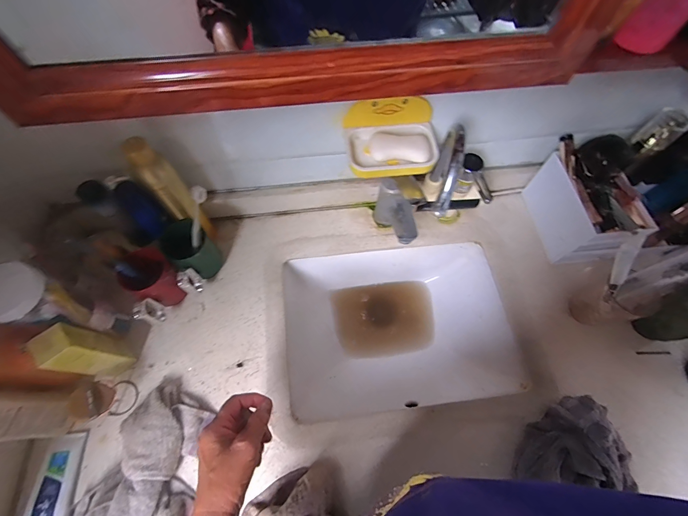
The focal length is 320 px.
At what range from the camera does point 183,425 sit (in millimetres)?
471

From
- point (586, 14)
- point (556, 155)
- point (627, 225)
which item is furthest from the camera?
point (556, 155)

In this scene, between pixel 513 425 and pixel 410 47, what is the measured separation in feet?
1.758

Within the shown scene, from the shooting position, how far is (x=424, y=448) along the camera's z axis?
47.6 cm

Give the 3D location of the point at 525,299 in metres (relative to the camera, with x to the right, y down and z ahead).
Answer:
(0.337, 0.077, 0.588)

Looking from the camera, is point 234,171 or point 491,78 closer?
point 491,78

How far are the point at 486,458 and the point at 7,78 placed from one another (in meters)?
0.689

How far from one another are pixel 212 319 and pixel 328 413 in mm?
278

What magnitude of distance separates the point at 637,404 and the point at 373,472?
17.46 inches

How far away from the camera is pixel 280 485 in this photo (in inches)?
17.93

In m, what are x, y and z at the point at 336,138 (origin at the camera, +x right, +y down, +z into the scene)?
(-0.013, -0.199, 0.526)

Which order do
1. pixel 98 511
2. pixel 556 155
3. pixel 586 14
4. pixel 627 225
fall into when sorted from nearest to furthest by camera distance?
pixel 586 14 → pixel 98 511 → pixel 627 225 → pixel 556 155

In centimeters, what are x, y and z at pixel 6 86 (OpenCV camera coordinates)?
(-27.0, -13.7, 25.3)

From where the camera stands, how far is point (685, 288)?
510mm

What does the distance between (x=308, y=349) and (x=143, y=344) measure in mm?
293

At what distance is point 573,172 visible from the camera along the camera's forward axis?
554 millimetres

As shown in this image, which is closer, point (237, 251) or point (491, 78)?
point (491, 78)

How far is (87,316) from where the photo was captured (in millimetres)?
458

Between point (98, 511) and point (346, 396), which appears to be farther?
point (346, 396)

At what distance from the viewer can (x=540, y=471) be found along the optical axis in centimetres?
44.2

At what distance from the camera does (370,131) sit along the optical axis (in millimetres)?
494

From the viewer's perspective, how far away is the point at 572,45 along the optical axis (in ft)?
0.941

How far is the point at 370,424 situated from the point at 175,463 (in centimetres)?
28.8
